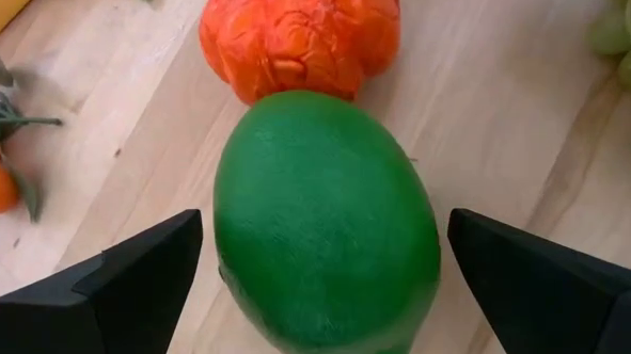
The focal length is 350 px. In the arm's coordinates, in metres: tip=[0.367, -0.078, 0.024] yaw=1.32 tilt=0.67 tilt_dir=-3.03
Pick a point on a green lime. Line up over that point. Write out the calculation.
Green lime: pixel (324, 226)
Going straight down, the gripper lands at: (323, 227)
Gap right in the picture: about 0.005 m
Gap up in the picture: about -0.002 m
Picture right, in the arm's axes = (cos(yaw), sin(yaw)) = (cos(1.32), sin(1.32)) = (0.248, 0.969)
Picture up, in the arm's axes = (-sin(yaw), cos(yaw)) = (-0.969, 0.248)
Move = gap right * picture right + gap up * picture up = 0.005 * (0.248, 0.969) + (-0.002) * (-0.969, 0.248) = (0.003, 0.004) m
Target = tip + move = (0.367, -0.078) + (0.003, 0.004) = (0.370, -0.074) m
Distance to move = sqrt(0.003^2 + 0.004^2) = 0.005 m
Lined up to begin with (within 0.02 m)? 0.005 < 0.02, so yes
